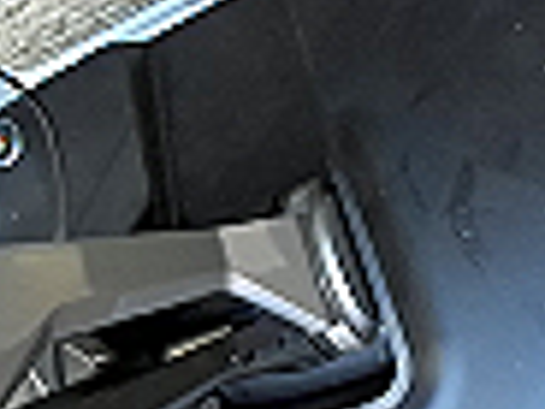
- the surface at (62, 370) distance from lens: 517 millimetres
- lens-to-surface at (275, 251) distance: 303 millimetres
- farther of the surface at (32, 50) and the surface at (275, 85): the surface at (32, 50)
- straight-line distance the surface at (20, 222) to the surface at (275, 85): 321 millimetres
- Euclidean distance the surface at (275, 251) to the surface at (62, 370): 325 millimetres
